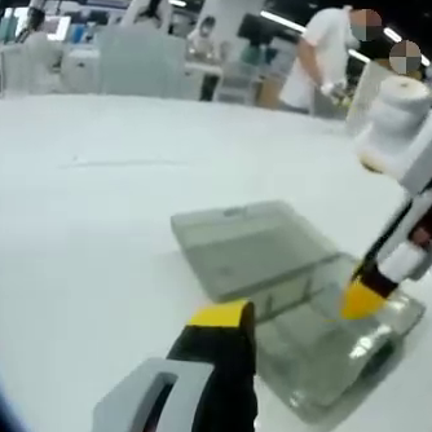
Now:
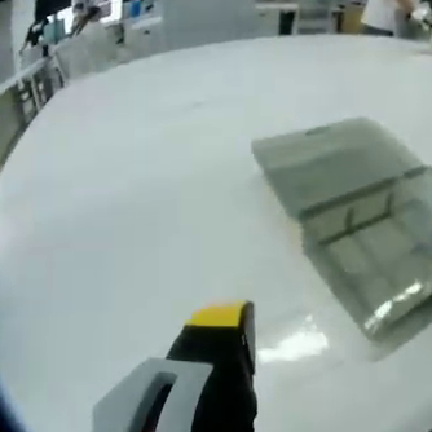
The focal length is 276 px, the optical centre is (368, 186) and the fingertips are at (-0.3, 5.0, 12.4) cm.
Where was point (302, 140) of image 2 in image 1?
[220, 220]
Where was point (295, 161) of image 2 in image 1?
[214, 240]
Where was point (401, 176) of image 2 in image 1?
[318, 262]
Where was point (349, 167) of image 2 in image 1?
[267, 252]
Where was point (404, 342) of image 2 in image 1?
[338, 423]
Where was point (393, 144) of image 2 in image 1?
[309, 230]
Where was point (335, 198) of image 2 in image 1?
[255, 284]
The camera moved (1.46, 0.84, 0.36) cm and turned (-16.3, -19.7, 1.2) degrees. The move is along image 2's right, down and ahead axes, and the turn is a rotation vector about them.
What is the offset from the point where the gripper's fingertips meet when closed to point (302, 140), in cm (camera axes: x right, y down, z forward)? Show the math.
In image 1: (220, 220)
Lens distortion: too large to triangulate
Depth by eye ≈ 32.0 cm
Right of the camera ≈ -8.0 cm
Down from the camera ≈ -5.5 cm
From the fingertips = (right, down, depth) − fingertips = (-8.0, -5.5, 32.0) − (-0.3, 5.0, 12.4) = (-7.7, -10.5, 19.6) cm
Is that point where the fingertips would close? no
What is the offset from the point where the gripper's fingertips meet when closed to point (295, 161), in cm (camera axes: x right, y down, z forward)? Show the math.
In image 1: (214, 240)
Lens distortion: too large to triangulate
Depth by eye ≈ 29.7 cm
Right of the camera ≈ -8.1 cm
Down from the camera ≈ -2.8 cm
From the fingertips = (right, down, depth) − fingertips = (-8.1, -2.8, 29.7) − (-0.3, 5.0, 12.4) = (-7.8, -7.8, 17.3) cm
Is that point where the fingertips would close? no
